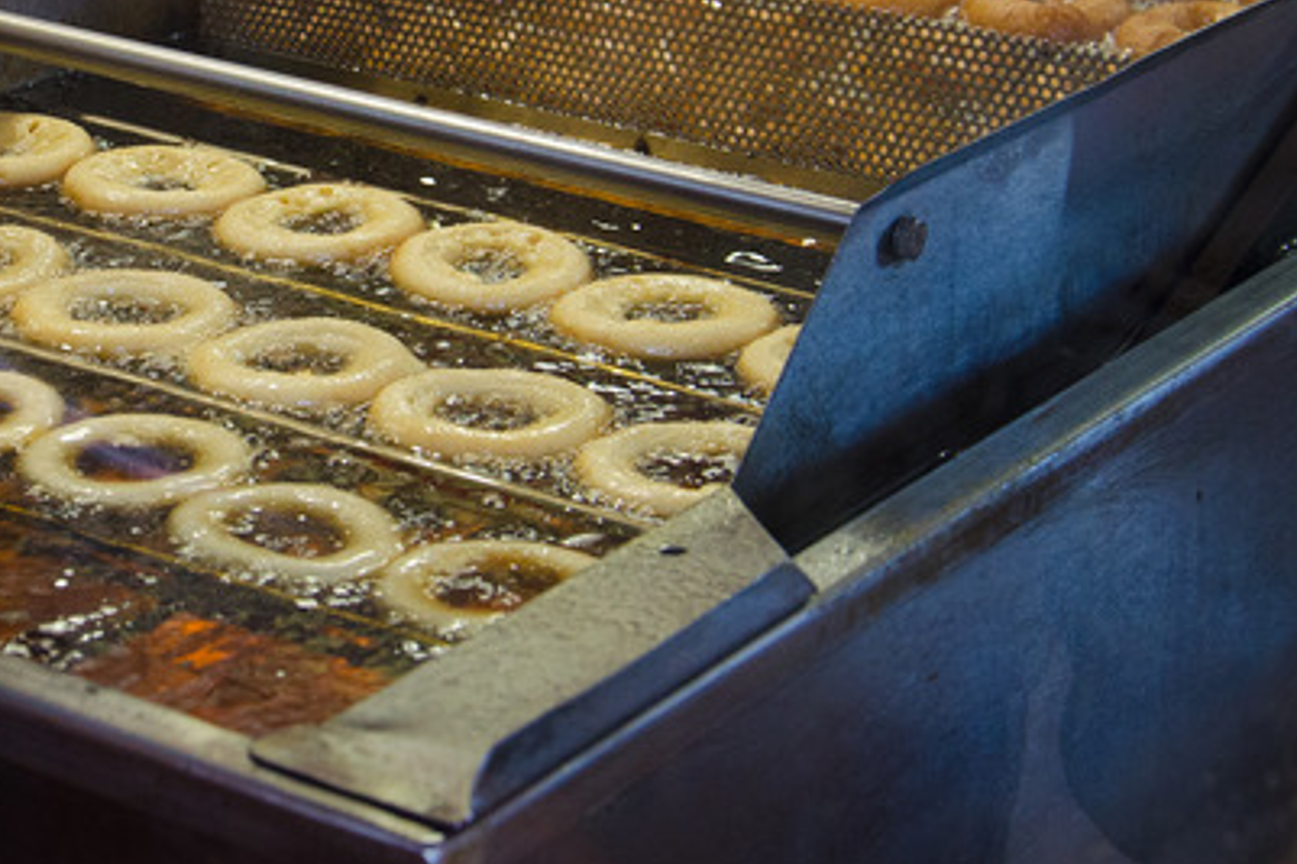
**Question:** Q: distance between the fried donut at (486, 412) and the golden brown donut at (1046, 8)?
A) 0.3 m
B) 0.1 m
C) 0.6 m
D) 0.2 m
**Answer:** C

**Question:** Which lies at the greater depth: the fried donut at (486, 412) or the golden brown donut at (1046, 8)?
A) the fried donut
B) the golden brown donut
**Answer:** B

